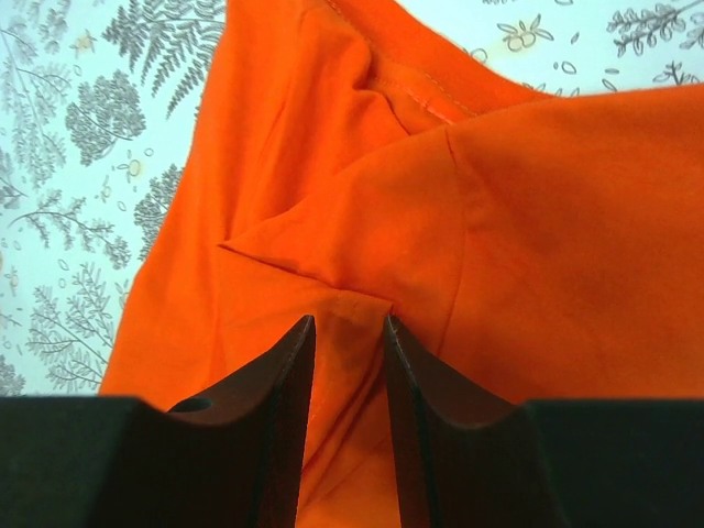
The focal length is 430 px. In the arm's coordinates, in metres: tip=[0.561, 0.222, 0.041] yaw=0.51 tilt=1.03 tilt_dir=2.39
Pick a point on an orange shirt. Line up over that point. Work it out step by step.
Orange shirt: pixel (372, 176)
Where the gripper would land: (354, 323)
Gap right in the picture ≈ 0.010 m
Gap up in the picture ≈ 0.051 m
Picture right, in the arm's axes = (cos(yaw), sin(yaw)) = (cos(0.51), sin(0.51)) = (0.873, 0.488)
Picture up, in the arm's axes = (-sin(yaw), cos(yaw)) = (-0.488, 0.873)
Move = gap right · picture right + gap up · picture up = 0.010 · (0.873, 0.488) + 0.051 · (-0.488, 0.873) = (-0.016, 0.049) m
Goal = tip + move = (0.561, 0.222) + (-0.016, 0.049) = (0.545, 0.271) m
Length of the move = √((-0.016)² + 0.049²) = 0.052 m
Already lined up (within 0.02 m)? 0.052 ≥ 0.02, so no
